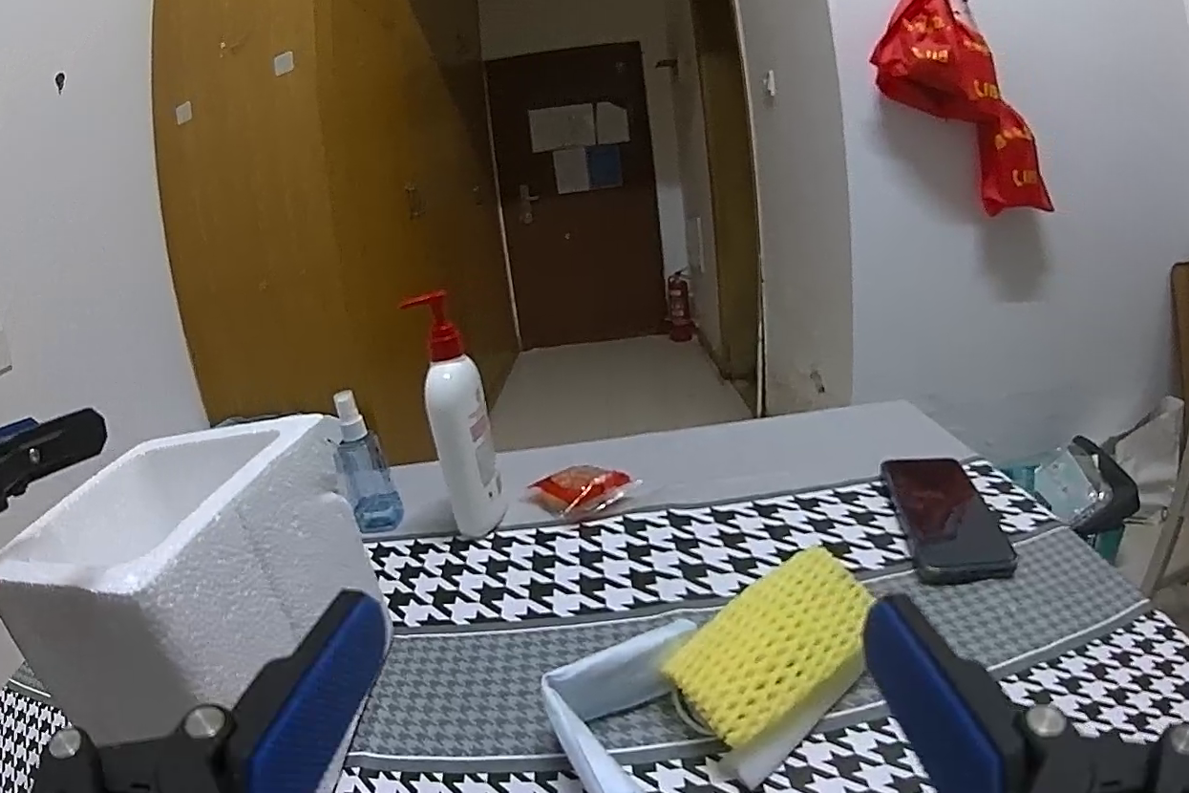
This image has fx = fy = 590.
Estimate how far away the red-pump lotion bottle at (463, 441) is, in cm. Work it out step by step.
True size ≈ 20.0 cm
Endpoints: (430, 291), (484, 534)
Size in the image = √((484 − 430)² + (534 − 291)²) = 249 px
Distance = focal length × true size ÷ size in the image = 590 × 20.0 ÷ 249 = 47.4 cm
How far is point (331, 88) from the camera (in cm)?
123.9
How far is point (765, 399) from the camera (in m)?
2.303
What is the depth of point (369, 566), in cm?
33.9
